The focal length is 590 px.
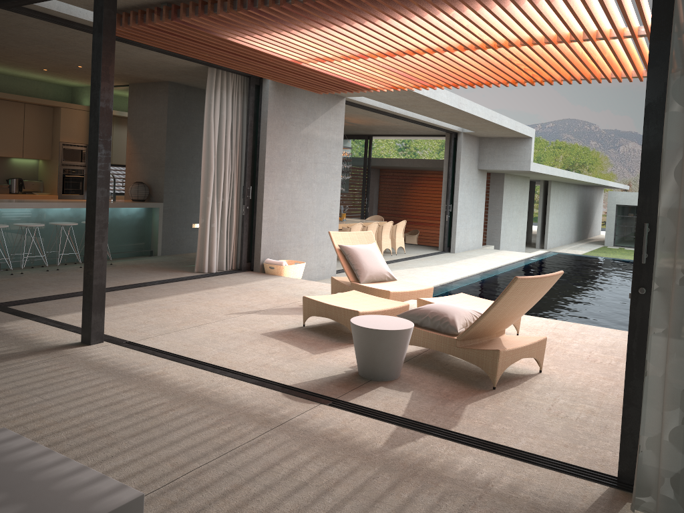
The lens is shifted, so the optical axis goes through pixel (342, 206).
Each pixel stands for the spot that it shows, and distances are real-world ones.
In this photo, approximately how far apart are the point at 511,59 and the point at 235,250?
4.91 m

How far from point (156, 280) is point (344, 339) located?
3400mm

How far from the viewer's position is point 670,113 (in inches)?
98.9

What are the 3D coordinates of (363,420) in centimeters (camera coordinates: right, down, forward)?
(13, 126, 347)

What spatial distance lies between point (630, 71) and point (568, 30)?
2213 mm

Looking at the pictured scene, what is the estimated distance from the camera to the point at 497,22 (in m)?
5.00

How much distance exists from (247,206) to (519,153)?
32.9 feet

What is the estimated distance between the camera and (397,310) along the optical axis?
5539 mm

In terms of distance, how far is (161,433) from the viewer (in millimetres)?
3154

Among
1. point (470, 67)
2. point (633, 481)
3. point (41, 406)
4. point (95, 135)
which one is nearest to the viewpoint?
point (633, 481)

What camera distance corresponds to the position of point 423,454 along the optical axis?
10.1ft

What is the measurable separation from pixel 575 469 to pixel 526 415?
749 mm

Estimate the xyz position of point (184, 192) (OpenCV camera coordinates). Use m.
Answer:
(-2.78, -0.26, 10.38)

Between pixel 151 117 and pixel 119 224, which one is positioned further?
pixel 151 117

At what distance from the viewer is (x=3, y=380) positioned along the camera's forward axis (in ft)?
12.5

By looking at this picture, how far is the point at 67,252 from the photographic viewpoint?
333 inches

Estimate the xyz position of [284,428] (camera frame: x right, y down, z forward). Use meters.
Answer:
(-0.32, 1.24, 3.30)

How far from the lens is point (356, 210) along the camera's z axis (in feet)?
60.6

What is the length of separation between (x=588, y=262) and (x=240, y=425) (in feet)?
46.2

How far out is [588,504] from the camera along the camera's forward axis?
266 centimetres

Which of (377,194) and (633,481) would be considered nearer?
(633,481)

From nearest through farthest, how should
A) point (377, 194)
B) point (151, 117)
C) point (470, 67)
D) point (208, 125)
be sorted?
point (470, 67) < point (208, 125) < point (151, 117) < point (377, 194)
